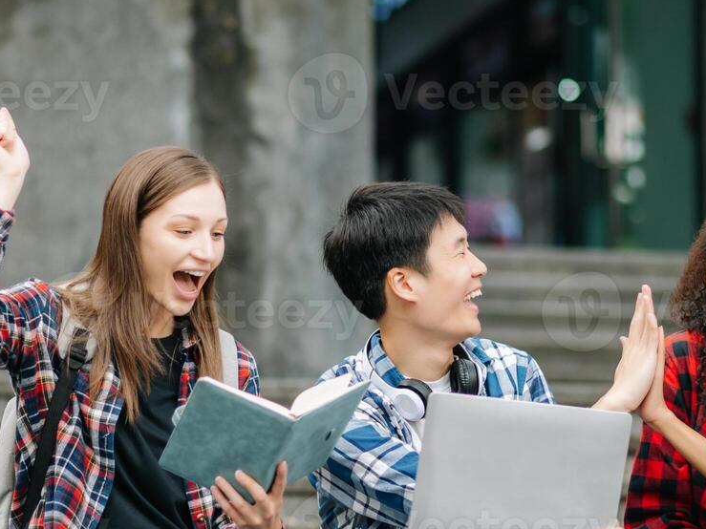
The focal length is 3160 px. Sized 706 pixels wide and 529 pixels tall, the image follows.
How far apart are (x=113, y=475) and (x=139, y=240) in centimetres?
49

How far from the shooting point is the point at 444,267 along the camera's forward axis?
237 inches

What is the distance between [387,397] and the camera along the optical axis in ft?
19.4

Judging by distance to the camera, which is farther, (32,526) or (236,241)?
(236,241)

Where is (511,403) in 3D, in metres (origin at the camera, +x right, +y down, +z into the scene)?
(0.26, 0.23, 5.16)

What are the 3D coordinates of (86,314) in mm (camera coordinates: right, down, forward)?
(-475, 89, 5627)

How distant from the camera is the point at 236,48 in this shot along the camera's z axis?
41.8 feet

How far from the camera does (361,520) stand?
5.92 m

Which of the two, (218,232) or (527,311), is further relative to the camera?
(527,311)

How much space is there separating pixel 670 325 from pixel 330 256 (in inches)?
236

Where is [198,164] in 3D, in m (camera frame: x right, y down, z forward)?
(-0.29, -0.18, 5.83)

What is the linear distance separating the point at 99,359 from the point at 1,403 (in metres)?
4.36

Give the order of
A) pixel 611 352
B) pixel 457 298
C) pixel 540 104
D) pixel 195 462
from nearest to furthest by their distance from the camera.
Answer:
pixel 195 462 < pixel 457 298 < pixel 611 352 < pixel 540 104

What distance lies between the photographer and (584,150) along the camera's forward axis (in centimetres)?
2129

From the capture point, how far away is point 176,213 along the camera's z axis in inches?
225

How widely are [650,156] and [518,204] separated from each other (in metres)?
4.20

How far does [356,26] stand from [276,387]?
10.5 feet

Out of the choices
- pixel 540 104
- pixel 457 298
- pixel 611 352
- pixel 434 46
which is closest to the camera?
pixel 457 298

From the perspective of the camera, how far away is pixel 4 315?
17.4 ft

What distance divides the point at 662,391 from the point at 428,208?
1.95ft

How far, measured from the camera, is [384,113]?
3184cm

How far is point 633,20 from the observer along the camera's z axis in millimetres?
21164

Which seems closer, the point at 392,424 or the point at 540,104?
the point at 392,424
